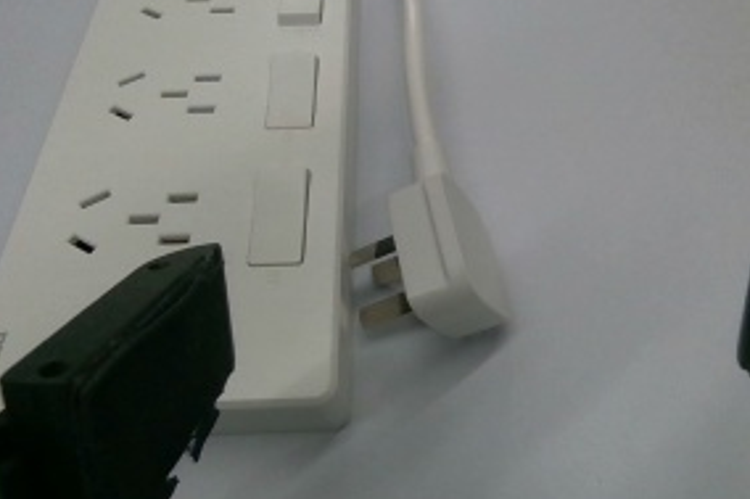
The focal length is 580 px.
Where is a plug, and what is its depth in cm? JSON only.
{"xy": [434, 257], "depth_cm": 13.5}
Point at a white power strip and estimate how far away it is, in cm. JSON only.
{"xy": [202, 143], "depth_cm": 16.2}
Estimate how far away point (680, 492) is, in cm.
14.0
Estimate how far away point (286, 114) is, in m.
0.168
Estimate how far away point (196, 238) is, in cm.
14.6
